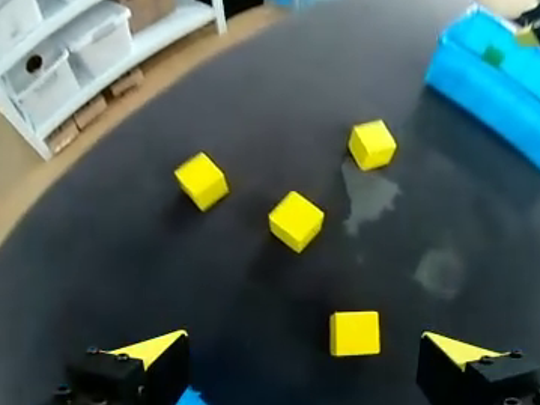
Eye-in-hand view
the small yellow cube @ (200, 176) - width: 0.03m
